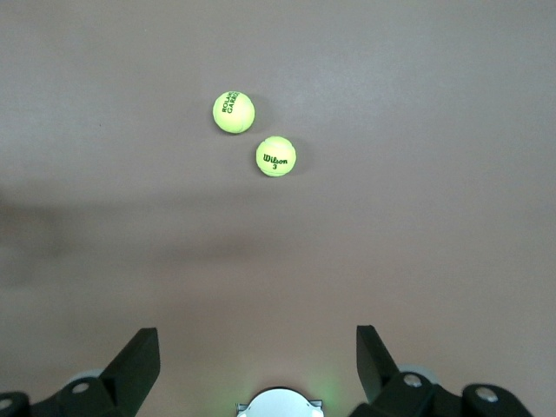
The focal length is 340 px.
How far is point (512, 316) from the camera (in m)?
0.679
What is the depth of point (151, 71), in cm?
57.6
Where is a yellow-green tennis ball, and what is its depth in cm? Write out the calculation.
Pixel: (234, 109)
Endpoints: (213, 112), (254, 112)
Size in pixels = 254 − 213 = 41 px
Real size ≈ 6.5 cm
Depth = focal length × real size ÷ size in pixels = 340 × 6.5 ÷ 41 = 53.9 cm
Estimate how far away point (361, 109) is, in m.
0.590
